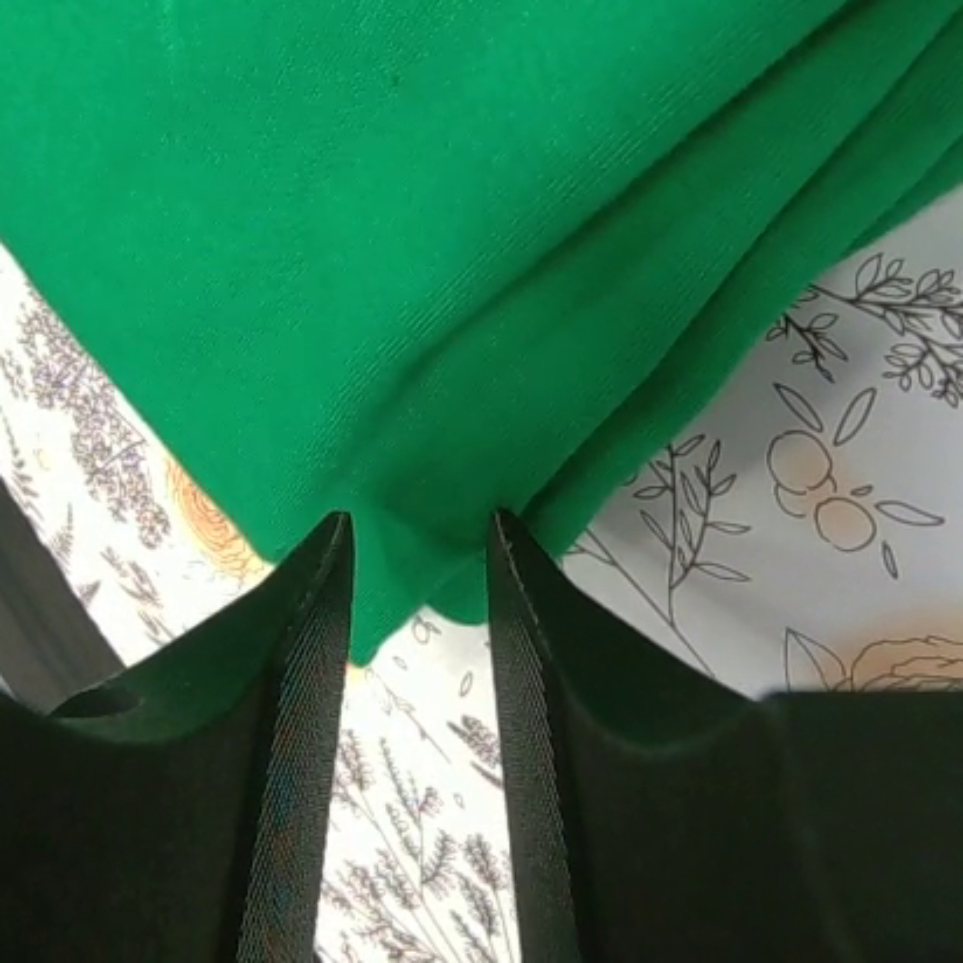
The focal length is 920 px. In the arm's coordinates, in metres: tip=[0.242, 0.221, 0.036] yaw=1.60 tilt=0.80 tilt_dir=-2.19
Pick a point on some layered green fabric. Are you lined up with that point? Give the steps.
Layered green fabric: at (379, 122)
Going straight down, the gripper lands at: (427, 524)
Gap right in the picture ≈ -0.008 m
Gap up in the picture ≈ 0.062 m
Picture right, in the arm's axes = (cos(yaw), sin(yaw)) = (cos(1.60), sin(1.60)) = (-0.029, 1.000)
Picture up, in the arm's axes = (-sin(yaw), cos(yaw)) = (-1.000, -0.029)
Move = gap right * picture right + gap up * picture up = -0.008 * (-0.029, 1.000) + 0.062 * (-1.000, -0.029) = (-0.062, -0.010) m
Goal = tip + move = (0.242, 0.221) + (-0.062, -0.010) = (0.180, 0.211) m
Length of the move = sqrt((-0.062)^2 + (-0.010)^2) = 0.063 m
Lined up (within 0.02 m)? 0.063 >= 0.02, so no
